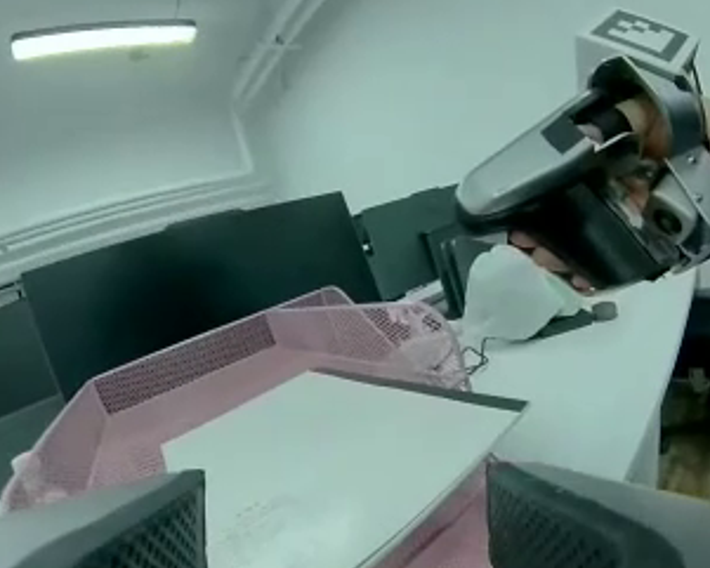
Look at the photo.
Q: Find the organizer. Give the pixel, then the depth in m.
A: x=147, y=385, 0.37 metres
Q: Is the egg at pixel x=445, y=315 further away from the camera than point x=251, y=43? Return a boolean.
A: I can't answer that: there isn't an egg in the photo.
